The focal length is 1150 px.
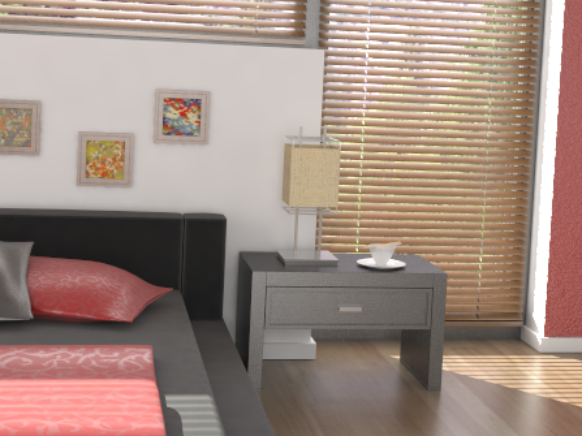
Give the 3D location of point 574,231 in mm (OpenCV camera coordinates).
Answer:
(1174, 54, 4752)

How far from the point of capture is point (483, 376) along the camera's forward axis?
4.38m

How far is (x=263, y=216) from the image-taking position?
444 cm

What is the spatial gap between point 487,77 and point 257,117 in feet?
3.47

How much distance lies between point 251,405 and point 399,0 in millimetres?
2121

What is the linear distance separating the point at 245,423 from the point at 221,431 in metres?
0.45

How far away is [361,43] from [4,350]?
218 centimetres

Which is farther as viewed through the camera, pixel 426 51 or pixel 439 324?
pixel 426 51

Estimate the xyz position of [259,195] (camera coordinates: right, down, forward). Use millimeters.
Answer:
(-119, -86, 4424)

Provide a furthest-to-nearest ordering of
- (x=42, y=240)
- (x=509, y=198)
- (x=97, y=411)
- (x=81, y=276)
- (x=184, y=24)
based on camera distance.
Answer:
(x=509, y=198) → (x=184, y=24) → (x=42, y=240) → (x=81, y=276) → (x=97, y=411)

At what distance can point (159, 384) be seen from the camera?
3.01 m

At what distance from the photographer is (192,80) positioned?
4.32m

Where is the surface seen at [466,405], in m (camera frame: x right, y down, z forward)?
(0.61, 0.64, 4.01)

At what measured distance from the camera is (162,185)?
172 inches

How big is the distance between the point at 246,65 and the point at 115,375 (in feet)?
5.58

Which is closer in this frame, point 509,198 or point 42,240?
point 42,240

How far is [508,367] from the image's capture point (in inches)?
178

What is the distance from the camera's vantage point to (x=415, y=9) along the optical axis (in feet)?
15.6

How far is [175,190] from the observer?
14.3 feet

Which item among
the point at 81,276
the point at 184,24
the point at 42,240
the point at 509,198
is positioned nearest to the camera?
the point at 81,276

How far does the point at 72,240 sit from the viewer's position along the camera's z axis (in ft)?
13.6

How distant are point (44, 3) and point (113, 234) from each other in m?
0.99
